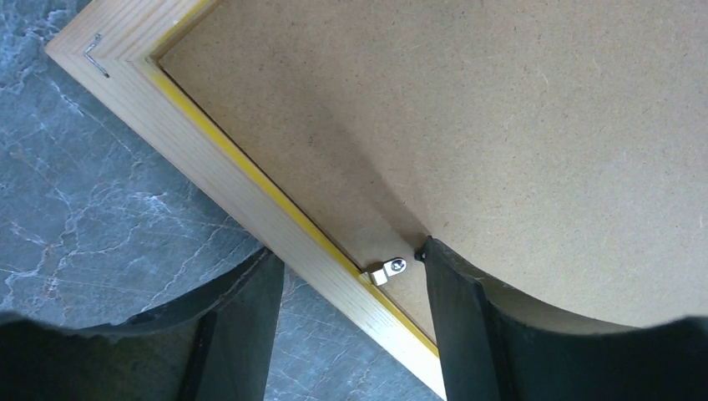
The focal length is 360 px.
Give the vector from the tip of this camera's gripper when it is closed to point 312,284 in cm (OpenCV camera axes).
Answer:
(-1.8, 1.6, 0.1)

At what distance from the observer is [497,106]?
0.443 ft

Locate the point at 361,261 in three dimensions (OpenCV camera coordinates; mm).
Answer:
(1, 26, 158)

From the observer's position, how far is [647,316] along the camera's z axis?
0.222 metres

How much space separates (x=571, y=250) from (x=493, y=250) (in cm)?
4.4

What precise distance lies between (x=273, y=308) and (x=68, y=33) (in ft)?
0.314

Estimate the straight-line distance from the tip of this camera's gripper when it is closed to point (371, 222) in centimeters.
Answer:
1.2

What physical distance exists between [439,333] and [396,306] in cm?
5.3

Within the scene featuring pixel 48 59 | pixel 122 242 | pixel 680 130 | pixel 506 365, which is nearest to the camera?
pixel 506 365

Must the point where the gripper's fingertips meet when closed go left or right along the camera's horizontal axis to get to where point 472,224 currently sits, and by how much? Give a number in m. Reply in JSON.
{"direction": "right", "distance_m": 0.052}

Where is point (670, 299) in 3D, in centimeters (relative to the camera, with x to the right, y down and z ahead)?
(19.0, 6.0, 21.9)

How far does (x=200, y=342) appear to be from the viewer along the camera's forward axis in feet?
0.226

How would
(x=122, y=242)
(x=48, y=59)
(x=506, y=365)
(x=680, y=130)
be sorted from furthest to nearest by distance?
(x=680, y=130) > (x=122, y=242) > (x=48, y=59) > (x=506, y=365)

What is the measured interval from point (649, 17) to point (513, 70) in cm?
5.6

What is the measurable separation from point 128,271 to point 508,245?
0.540ft

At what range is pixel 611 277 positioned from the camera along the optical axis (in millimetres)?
196

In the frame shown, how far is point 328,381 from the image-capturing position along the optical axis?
0.198 m

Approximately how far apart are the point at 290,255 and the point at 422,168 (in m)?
0.061

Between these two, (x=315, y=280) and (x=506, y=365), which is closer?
(x=506, y=365)

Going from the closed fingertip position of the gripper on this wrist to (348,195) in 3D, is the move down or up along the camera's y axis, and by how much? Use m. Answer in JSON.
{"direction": "up", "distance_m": 0.021}

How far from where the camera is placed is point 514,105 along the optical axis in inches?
5.37

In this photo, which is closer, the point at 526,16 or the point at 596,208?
the point at 526,16

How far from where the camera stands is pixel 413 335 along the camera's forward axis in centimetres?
17.6

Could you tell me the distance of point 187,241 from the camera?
143mm

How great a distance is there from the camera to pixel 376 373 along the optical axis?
0.203 metres

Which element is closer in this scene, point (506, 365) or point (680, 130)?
point (506, 365)

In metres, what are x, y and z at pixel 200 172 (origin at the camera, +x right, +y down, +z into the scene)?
(-0.051, -0.010, 0.116)
